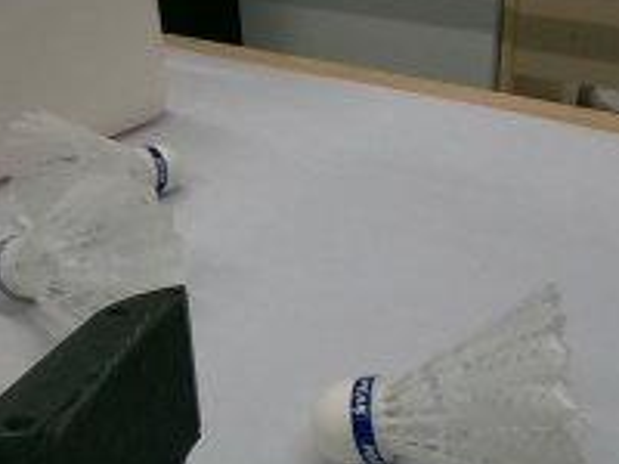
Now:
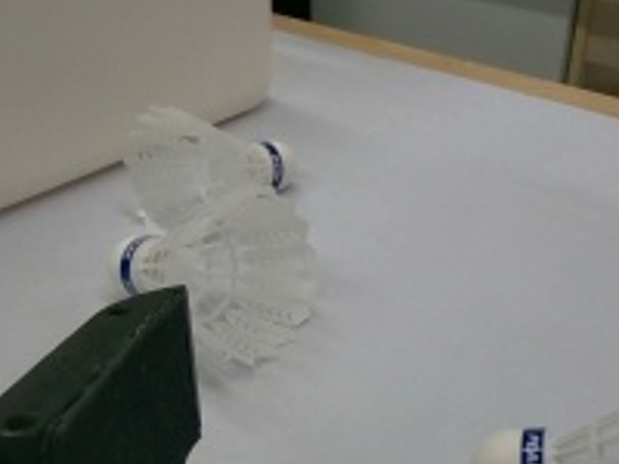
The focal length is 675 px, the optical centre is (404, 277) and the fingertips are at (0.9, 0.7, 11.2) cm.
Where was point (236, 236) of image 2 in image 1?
[109, 231]
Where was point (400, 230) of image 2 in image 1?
[283, 221]
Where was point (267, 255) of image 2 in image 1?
[139, 246]
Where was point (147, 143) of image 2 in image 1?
[26, 153]
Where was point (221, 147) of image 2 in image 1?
[102, 152]
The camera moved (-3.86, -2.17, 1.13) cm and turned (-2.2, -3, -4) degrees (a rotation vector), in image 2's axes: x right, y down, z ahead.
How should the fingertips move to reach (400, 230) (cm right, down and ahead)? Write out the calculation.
Match in image 1: (283, 221)
Lens distortion: small
With the camera's turn undone = (283, 221) rotated by (2.2, 3, 4) degrees = (324, 188)
Shift in x = 324 - 400 = -76 px
Pixels from centre = 324 - 404 = -80 px
Depth = (focal length · move right - pixels from centre · move ahead) / shift = (675 · (-3.86) - (-80) · 1.13) / (-76) = (-2605.5 - (-90.4)) / (-76) = -2515.1 / (-76) = 33.1 cm
Right of the camera = (x - centre x) · depth / focal length = (400 - 404) · 33.1 / 675 = -0.2 cm
Down from the camera = (y - centre y) · depth / focal length = (230 - 277) · 33.1 / 675 = -2.3 cm
From the fingertips = (right, down, depth) - fingertips = (-0.2, -2.3, 33.1) - (0.9, 0.7, 11.2) = (-1.1, -3.0, 21.9) cm
Between the fingers? no
